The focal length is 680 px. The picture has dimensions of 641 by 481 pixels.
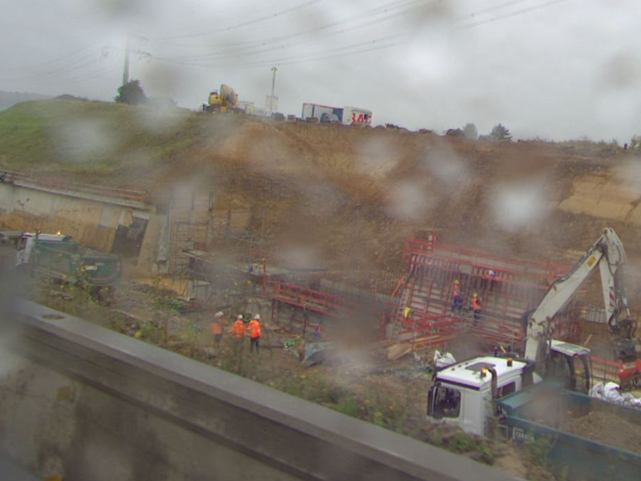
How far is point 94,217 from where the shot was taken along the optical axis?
232 feet

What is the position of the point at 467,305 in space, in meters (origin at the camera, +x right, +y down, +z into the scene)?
(8.30, 3.54, 38.03)

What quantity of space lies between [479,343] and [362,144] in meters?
44.5

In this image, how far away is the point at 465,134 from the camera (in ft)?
242

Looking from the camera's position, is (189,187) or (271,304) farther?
(189,187)

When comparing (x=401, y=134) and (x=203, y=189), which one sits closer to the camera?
(x=203, y=189)

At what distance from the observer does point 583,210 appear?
57013 millimetres

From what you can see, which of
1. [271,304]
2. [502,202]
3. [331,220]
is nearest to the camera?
[271,304]

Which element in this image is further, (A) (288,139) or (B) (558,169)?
(A) (288,139)

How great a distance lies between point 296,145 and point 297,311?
116 ft

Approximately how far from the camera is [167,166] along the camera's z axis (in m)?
75.4

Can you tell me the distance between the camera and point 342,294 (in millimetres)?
48459

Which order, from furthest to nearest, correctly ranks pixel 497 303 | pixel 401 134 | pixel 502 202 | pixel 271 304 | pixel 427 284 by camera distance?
pixel 401 134 > pixel 502 202 > pixel 271 304 > pixel 427 284 > pixel 497 303

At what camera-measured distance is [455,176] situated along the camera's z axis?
6770 cm

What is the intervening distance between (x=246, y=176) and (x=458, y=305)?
125 feet

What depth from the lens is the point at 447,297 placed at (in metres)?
39.2

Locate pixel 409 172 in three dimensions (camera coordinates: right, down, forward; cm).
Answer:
(905, -672, 6925)

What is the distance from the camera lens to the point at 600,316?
3964 centimetres

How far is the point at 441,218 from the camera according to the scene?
6393 cm

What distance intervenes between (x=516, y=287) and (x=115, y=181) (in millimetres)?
52579

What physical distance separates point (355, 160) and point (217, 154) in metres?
14.5

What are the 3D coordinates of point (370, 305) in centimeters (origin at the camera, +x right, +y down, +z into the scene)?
(294, 362, 4007)

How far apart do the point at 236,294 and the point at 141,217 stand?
18.4 meters
